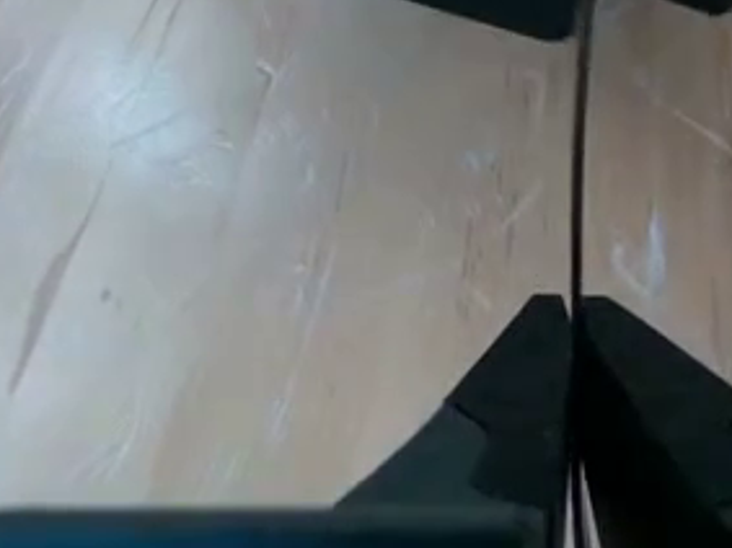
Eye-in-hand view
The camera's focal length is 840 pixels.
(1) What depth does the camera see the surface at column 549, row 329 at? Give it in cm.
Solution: Estimated at 9.1 cm.
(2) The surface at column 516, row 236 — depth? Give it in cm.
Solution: 16.4 cm, roughly.
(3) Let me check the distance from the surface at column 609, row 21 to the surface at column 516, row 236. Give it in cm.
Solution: Straight line: 6.0 cm.
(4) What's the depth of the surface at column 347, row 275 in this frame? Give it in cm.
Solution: Around 17.8 cm.
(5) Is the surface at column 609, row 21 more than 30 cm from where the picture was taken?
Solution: no
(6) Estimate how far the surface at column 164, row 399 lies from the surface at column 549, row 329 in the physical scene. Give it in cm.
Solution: Looks like 11.1 cm.
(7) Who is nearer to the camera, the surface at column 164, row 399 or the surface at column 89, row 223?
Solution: The surface at column 164, row 399, I think.
